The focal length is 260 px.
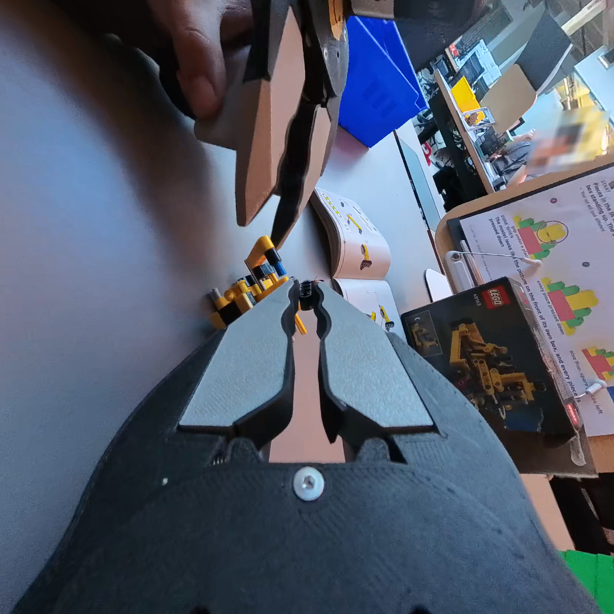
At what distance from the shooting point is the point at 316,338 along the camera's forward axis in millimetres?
229

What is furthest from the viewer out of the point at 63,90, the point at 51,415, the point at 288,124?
the point at 63,90

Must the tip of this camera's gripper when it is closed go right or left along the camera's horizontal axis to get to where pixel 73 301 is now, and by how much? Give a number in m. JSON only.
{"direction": "left", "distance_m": 0.118}

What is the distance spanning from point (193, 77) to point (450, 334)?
0.308 metres

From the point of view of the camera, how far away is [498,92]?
167.9 cm

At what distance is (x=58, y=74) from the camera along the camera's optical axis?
0.162 metres

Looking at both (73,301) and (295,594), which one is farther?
(73,301)

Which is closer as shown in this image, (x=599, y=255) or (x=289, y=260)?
(x=289, y=260)

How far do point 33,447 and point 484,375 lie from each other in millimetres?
330

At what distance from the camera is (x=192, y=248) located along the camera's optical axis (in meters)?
0.181

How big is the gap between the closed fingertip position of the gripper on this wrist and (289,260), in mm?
94

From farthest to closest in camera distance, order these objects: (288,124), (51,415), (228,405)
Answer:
(288,124) > (51,415) > (228,405)

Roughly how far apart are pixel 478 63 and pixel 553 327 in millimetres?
5081

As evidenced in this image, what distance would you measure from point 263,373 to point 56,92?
0.221m

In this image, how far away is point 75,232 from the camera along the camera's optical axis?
141 millimetres

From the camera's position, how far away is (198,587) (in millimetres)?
38

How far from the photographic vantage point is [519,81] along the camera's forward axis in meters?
1.549

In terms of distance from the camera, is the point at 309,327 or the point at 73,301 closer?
the point at 73,301

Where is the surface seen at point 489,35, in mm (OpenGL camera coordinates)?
(3148, 4701, -4452)

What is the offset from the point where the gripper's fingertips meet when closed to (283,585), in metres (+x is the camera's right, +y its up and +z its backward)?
(-0.003, -0.056, 0.114)

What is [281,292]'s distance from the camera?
11.9cm

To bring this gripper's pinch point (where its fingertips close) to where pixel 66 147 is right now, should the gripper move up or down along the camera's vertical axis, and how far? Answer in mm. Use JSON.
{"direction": "up", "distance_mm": 80}

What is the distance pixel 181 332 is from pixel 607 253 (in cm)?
44.7

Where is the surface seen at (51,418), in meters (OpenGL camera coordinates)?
(-0.111, -0.049, -0.112)

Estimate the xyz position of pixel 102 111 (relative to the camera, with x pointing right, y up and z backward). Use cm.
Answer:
(-13.7, 13.1, -17.2)

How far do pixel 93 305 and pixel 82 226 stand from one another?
4.6 centimetres

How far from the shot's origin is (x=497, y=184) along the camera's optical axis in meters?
1.539
